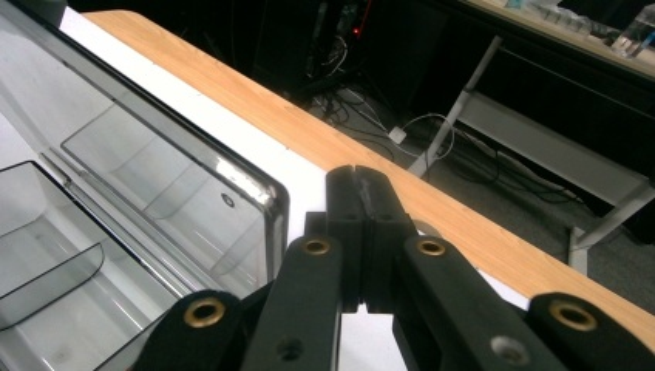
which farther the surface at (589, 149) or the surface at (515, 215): The surface at (515, 215)
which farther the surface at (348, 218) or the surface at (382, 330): The surface at (382, 330)
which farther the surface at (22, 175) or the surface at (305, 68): The surface at (305, 68)
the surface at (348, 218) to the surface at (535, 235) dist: 163 cm
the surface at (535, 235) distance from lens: 143 cm
